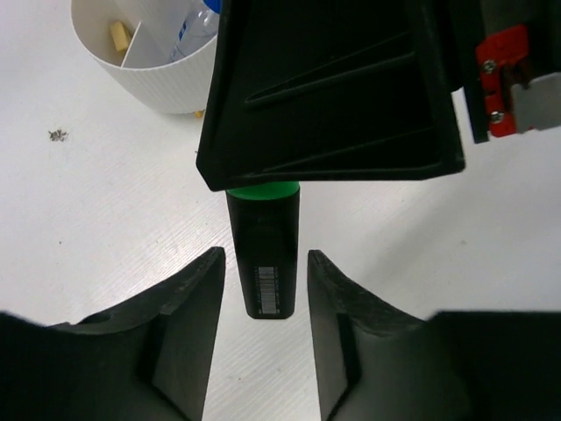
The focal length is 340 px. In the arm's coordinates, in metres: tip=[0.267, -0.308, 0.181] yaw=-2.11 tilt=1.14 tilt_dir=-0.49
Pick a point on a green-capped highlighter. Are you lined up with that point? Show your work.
Green-capped highlighter: pixel (266, 210)
Spot straight below the gripper: (264, 255)
Offset right in the image ≈ 0.003 m
Offset up in the image ≈ 0.012 m
Image right, in the arm's axes = (cos(yaw), sin(yaw)) = (cos(-2.11), sin(-2.11)) = (-0.513, -0.858)
Image up, in the arm's axes = (-sin(yaw), cos(yaw)) = (0.858, -0.513)
Move = offset right × image right + offset up × image up = 0.003 × (-0.513, -0.858) + 0.012 × (0.858, -0.513) = (0.009, -0.009) m
New position = tip + move = (0.267, -0.308) + (0.009, -0.009) = (0.276, -0.317) m
Length of the move = √(0.009² + (-0.009)²) = 0.013 m
Lined up (within 0.02 m)? 0.013 < 0.02, so yes
